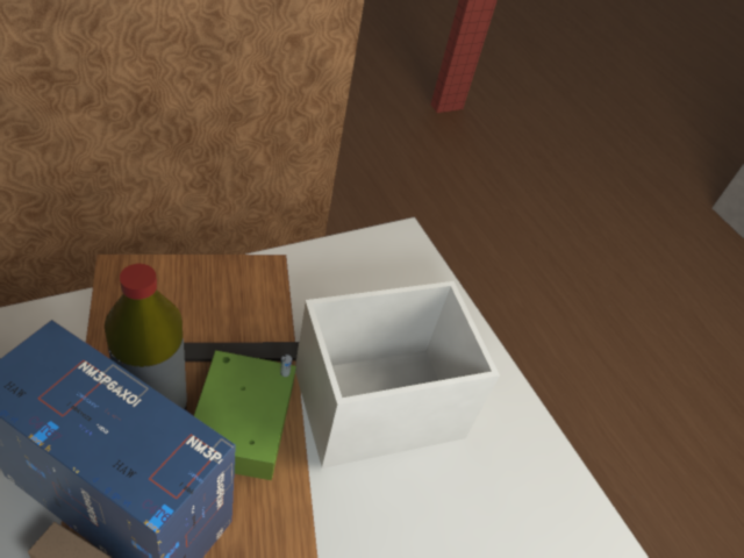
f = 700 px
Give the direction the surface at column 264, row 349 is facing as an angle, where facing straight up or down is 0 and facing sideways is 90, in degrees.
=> around 0 deg
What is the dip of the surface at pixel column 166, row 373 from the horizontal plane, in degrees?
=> around 90 deg
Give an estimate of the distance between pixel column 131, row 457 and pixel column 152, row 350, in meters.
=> around 0.108 metres
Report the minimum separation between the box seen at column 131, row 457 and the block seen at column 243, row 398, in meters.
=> around 0.019 metres
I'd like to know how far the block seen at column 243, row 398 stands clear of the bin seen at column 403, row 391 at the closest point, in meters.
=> around 0.006 metres
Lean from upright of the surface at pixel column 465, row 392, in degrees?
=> around 0 deg
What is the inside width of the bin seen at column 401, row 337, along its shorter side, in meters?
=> around 0.115 metres
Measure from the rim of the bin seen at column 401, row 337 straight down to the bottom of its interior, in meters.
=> around 0.123 metres
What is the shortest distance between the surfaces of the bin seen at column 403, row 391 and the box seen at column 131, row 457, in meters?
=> around 0.107 metres
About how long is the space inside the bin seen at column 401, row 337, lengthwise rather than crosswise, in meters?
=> around 0.158 metres
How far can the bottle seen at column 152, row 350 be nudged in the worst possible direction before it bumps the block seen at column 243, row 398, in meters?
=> around 0.016 metres
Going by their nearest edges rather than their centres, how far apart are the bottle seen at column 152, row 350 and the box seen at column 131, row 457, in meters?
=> around 0.016 metres
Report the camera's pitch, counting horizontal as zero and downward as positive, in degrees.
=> around 47 deg
